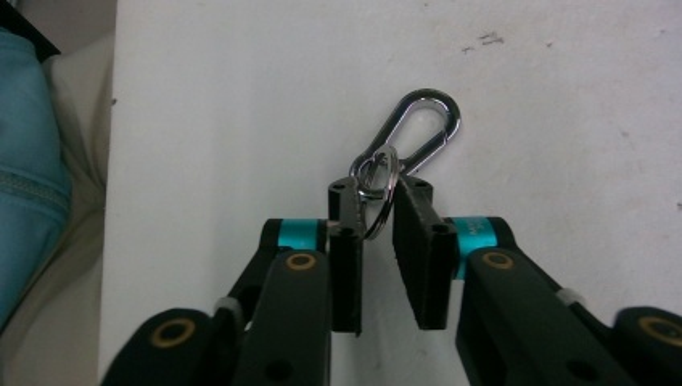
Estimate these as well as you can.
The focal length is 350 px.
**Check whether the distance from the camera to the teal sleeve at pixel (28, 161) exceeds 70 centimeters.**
No.

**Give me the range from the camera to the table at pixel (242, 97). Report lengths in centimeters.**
The depth is 14.4 centimeters.

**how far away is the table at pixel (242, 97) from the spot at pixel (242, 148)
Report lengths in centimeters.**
It comes to 2.3 centimeters.

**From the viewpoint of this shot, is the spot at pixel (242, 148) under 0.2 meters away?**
Yes.

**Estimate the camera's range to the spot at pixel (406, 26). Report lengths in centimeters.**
The camera is 14.1 centimeters from the spot at pixel (406, 26).

